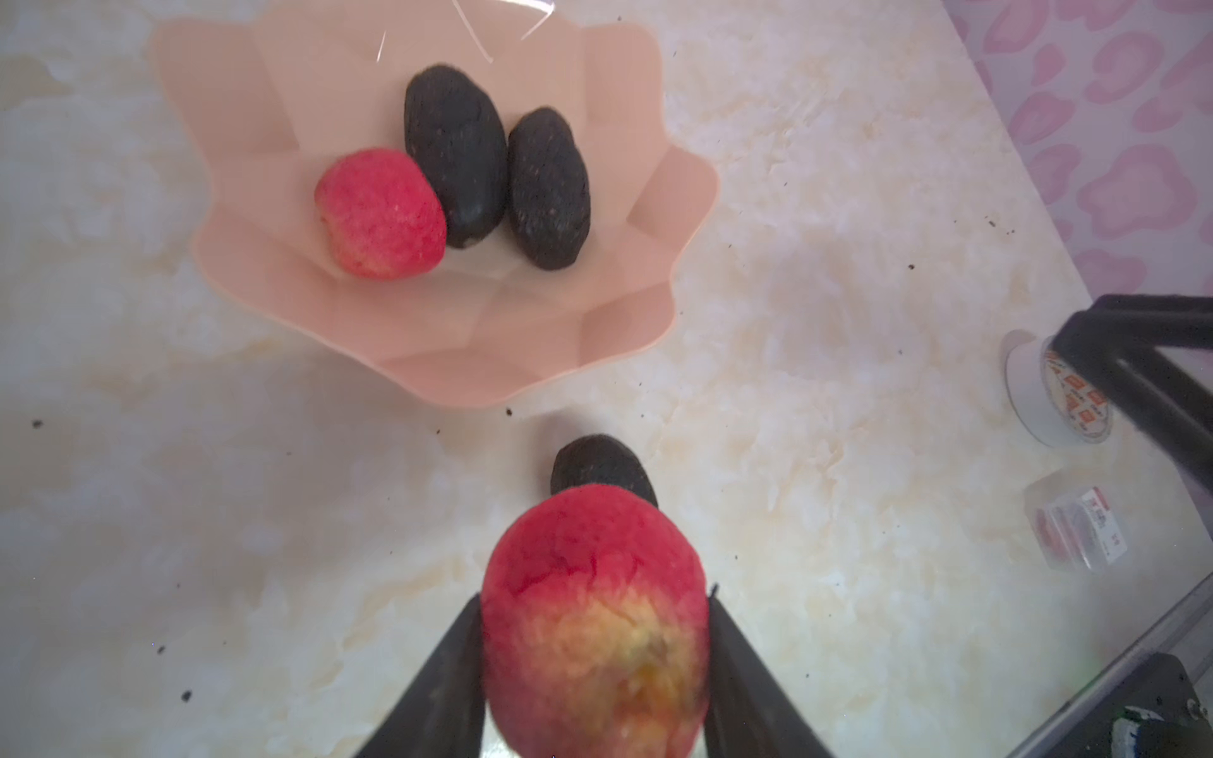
Please report the distance between the lens and the peach-pink fruit bowl located at (x=460, y=354). In cm, please. Answer in JSON.
Answer:
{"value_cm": 20.3}
check: width of the red fruit located at (x=381, y=214) < 9 cm? Answer in JSON.
Answer:
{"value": true}
Which is farther from the spot the photo was taken from, the tape roll located at (x=1057, y=388) or the red fruit located at (x=381, y=214)? Answer in JSON.
Answer:
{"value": "tape roll"}
